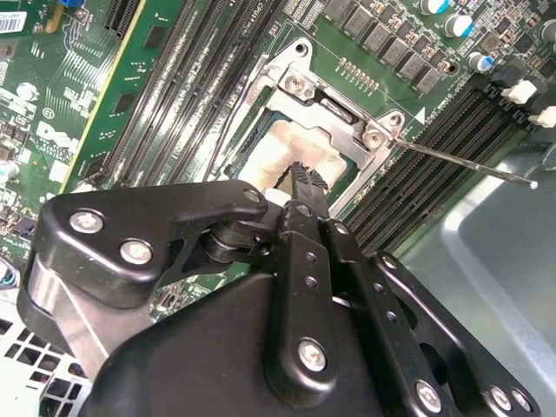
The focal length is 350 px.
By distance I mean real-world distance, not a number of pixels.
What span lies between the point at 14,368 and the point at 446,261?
0.272 m

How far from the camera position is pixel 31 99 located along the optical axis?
15.5 cm

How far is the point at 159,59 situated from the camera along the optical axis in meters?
0.145

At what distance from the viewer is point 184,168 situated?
174 mm

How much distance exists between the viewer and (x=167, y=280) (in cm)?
9.3

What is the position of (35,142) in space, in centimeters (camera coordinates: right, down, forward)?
(-11.7, -3.1, 16.6)

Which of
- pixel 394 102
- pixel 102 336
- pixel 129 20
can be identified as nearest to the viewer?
pixel 102 336

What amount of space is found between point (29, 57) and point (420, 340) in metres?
0.187

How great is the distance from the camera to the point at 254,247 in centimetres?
11.2

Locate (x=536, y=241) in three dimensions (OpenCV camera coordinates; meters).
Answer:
(0.114, 0.015, 0.150)

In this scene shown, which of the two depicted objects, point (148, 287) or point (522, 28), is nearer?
point (148, 287)

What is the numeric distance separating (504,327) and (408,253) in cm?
7.0

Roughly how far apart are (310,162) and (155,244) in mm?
108

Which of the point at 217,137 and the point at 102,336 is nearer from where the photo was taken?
the point at 102,336

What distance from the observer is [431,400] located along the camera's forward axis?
65 millimetres

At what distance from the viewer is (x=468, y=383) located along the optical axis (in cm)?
8.4

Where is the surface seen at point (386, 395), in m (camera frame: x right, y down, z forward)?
(0.022, 0.037, 0.067)

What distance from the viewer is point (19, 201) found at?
183 millimetres

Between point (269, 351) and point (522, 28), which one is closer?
point (269, 351)

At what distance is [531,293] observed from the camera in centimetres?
14.0

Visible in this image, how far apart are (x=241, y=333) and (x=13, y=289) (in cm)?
25.0

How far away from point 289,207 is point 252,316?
54 millimetres

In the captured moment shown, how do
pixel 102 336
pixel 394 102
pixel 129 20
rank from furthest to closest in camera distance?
pixel 394 102
pixel 129 20
pixel 102 336
